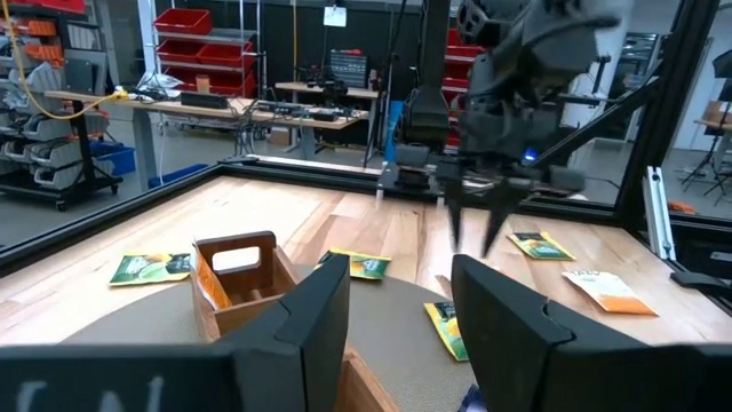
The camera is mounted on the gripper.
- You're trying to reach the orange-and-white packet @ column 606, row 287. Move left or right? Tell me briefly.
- The orange-and-white packet @ column 606, row 287 is positioned to the gripper's right.
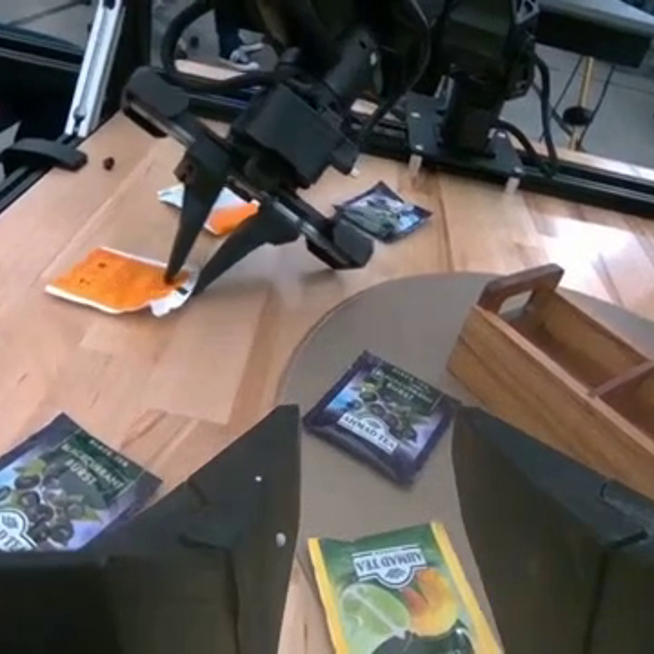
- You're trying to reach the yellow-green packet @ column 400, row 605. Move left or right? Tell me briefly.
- The yellow-green packet @ column 400, row 605 is positioned to the gripper's right.
